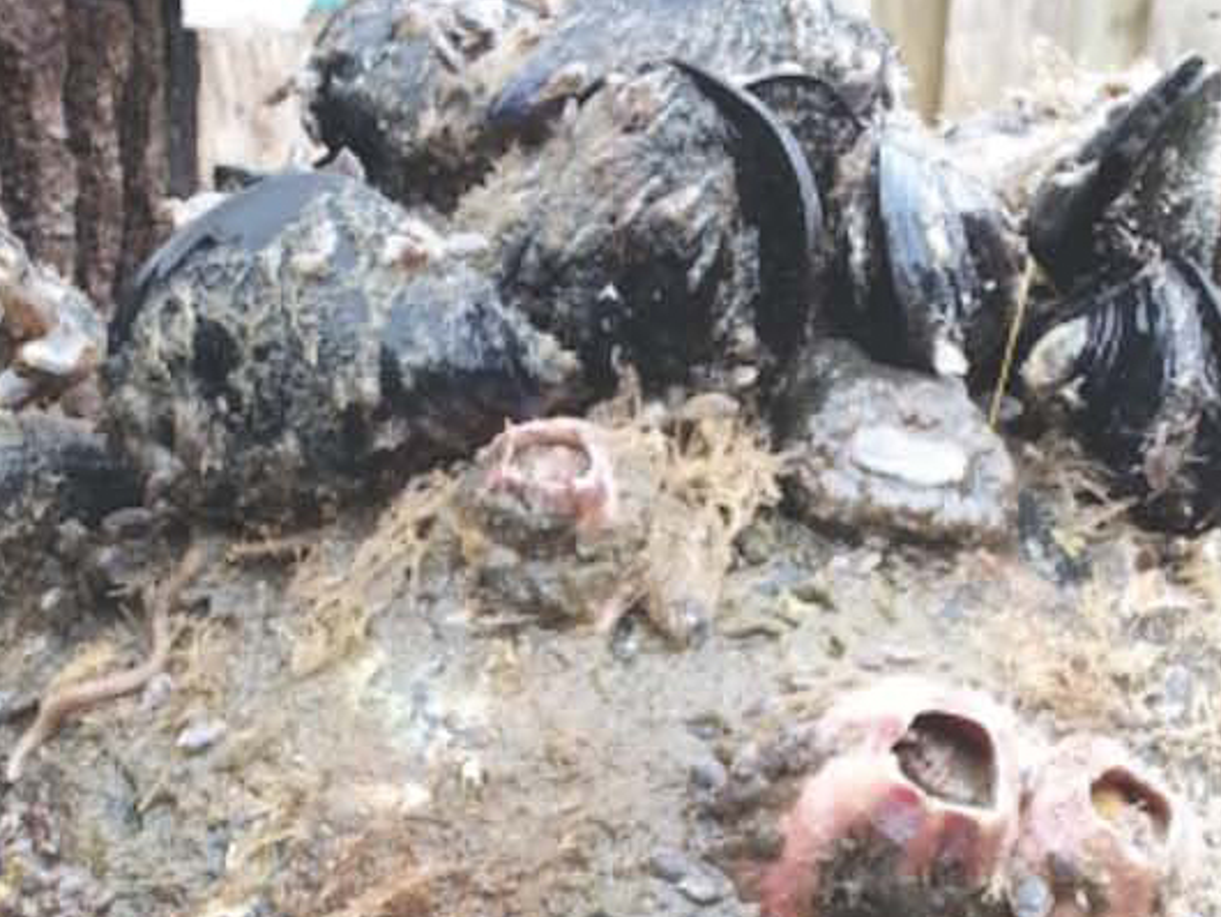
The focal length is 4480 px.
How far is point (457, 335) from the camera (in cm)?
74.4
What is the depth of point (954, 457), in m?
0.756
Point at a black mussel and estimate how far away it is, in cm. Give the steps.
Location: (314, 351)
Opposite edges: (104, 374), (551, 342)
Apparent size = √((551 - 104)² + (374 - 342)²) = 448 px
Physical size ≈ 7.5 cm
Distance from the camera = focal length · physical size / apparent size = 4480 · 7.5 / 448 = 75.0 cm
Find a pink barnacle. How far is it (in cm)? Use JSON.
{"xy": [1088, 885], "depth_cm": 70.8}
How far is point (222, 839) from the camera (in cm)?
73.5
